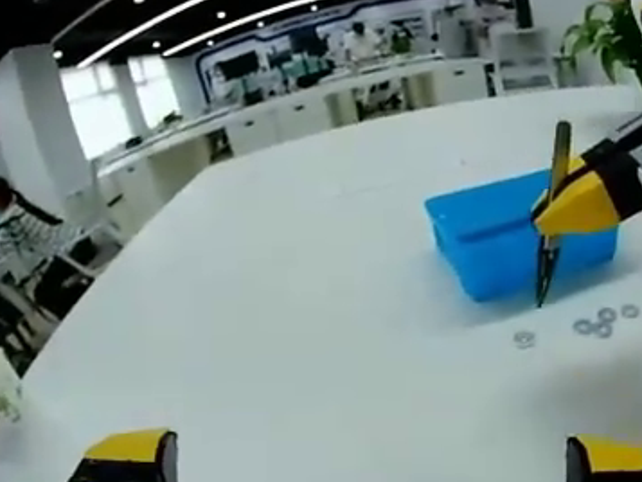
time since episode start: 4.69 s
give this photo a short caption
robot at work on a white table

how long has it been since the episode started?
it's been 4.69 s since the episode started.

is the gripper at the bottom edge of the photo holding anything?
no, nothing can be seen between the two jaws at the bottom edge.

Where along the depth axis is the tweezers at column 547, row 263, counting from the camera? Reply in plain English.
The range from the camera to the tweezers at column 547, row 263 is 8.0 inches.

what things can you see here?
there's a blue plastic container, some small metal rings, a pointed tool, black and yellow gripper parts, a white table, a plant and an office or lab in the background.

